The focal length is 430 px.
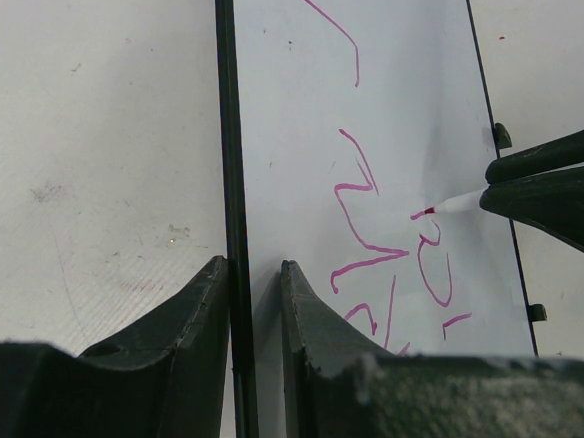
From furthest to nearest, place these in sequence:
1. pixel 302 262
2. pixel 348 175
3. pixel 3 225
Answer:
pixel 3 225 → pixel 348 175 → pixel 302 262

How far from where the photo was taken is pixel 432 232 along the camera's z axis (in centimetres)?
23.9

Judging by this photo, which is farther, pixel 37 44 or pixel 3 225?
pixel 37 44

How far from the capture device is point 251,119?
0.15 metres

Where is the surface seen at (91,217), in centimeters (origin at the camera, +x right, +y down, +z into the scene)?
(-14.5, -0.1, 30.4)

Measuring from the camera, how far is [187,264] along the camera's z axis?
1.032 feet

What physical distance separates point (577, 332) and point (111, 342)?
428 millimetres

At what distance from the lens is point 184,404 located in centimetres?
6.3

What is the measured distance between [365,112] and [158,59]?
212 millimetres

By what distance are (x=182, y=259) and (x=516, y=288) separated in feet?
0.80

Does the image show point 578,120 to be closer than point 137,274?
No

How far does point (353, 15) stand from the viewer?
0.22 meters

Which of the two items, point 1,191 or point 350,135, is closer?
point 350,135

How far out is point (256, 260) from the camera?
0.462 feet

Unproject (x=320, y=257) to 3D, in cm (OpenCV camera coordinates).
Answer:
(1.1, 1.5, 16.6)

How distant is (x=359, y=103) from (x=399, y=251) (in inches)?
2.89

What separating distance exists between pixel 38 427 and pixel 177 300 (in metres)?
0.07

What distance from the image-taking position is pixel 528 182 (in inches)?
7.46

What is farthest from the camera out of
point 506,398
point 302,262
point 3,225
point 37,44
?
point 37,44

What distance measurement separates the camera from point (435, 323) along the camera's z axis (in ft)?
0.73

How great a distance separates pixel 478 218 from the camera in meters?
0.29

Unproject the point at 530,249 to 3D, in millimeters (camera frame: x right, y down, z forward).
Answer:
(214, 27, 397)

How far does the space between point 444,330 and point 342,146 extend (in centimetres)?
11.3
